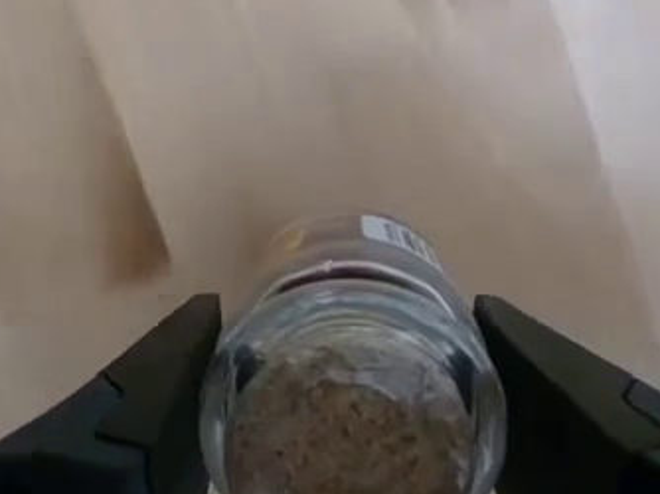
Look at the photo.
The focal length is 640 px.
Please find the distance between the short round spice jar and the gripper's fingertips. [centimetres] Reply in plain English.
About 3.8cm from the short round spice jar.
